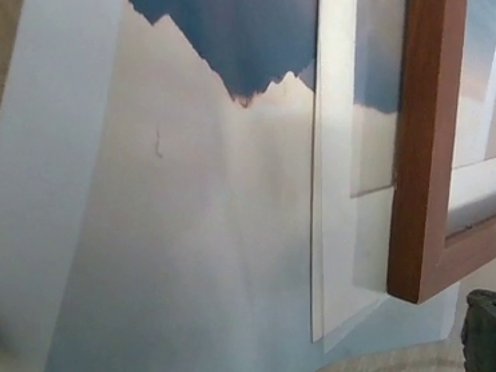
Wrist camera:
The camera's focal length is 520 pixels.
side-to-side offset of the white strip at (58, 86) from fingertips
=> Looks like 3.7 centimetres to the left.
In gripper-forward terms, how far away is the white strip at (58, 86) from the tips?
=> 3.9 centimetres.
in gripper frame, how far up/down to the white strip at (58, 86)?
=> Go 3.4 centimetres up.
